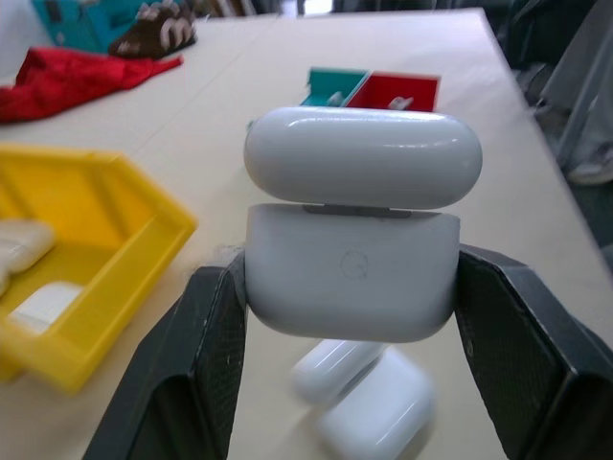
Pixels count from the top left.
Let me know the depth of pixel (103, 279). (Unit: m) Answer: 0.19 meters
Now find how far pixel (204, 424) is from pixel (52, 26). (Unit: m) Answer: 0.90 meters
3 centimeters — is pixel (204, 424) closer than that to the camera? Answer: nope
